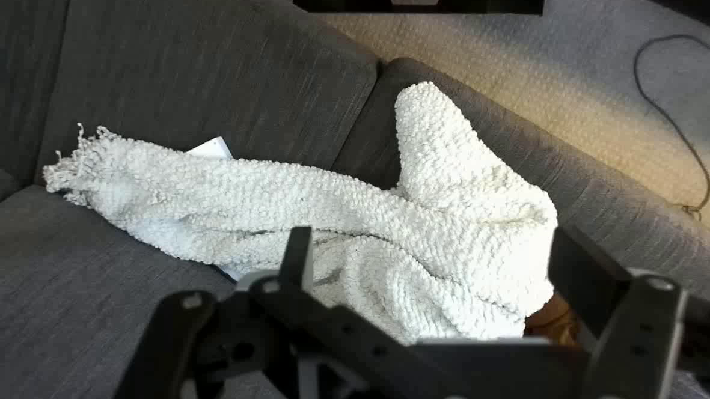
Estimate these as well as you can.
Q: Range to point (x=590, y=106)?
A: 121.3 centimeters
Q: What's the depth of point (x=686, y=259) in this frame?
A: 85.4 centimeters
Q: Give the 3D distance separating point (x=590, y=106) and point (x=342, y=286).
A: 86.8 centimeters
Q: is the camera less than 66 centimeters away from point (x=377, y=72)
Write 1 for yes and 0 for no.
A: 0
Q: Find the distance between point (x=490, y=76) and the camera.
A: 121.5 centimeters
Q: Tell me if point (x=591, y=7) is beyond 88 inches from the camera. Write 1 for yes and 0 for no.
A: 0
